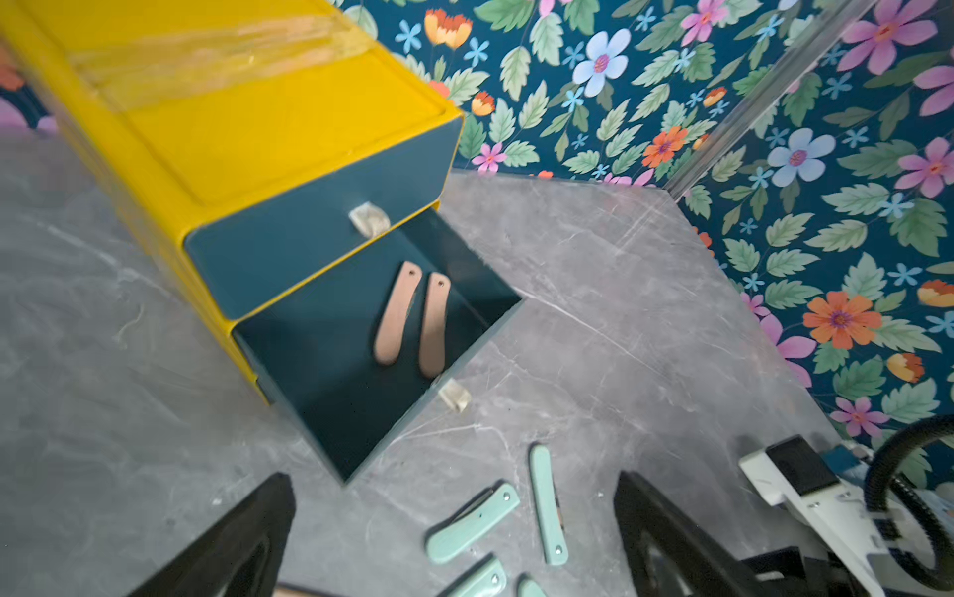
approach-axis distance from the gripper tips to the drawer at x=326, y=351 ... 16.4 centimetres.
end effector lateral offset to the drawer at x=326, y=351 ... Left by 11.0 centimetres.
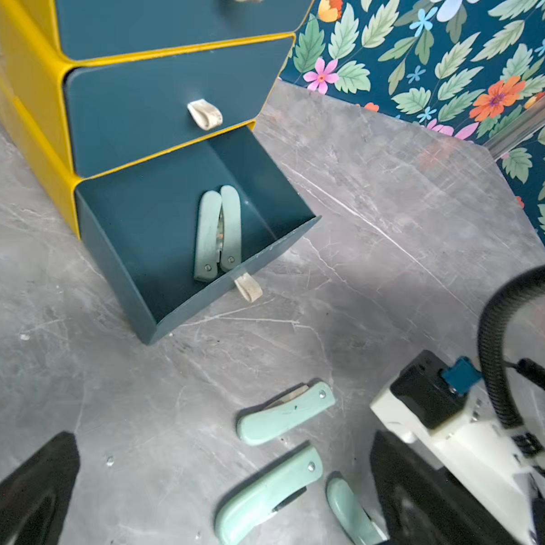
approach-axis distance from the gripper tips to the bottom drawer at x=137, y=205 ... 23.1 centimetres.
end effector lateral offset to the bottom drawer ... Left by 9.0 centimetres.
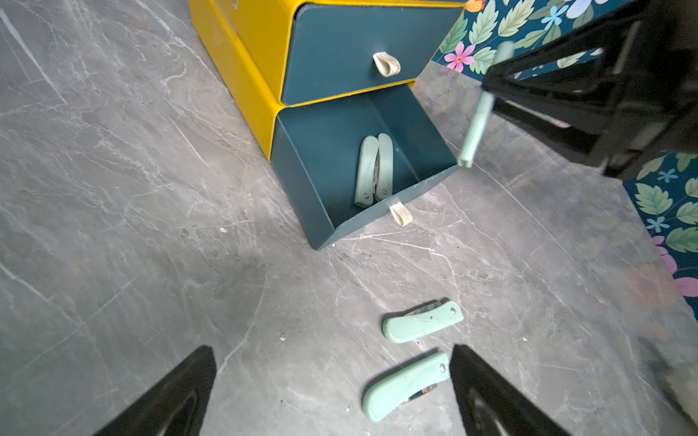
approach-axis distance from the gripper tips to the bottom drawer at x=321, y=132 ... 25.6 centimetres.
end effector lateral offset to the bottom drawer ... Left by 2.0 centimetres.
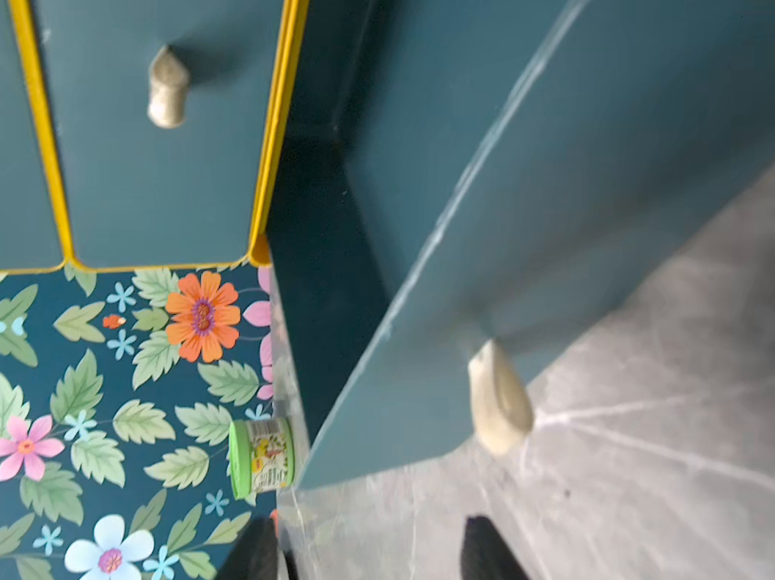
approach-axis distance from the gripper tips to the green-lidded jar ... 28.6 centimetres.
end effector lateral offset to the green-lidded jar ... Left by 8.9 centimetres.
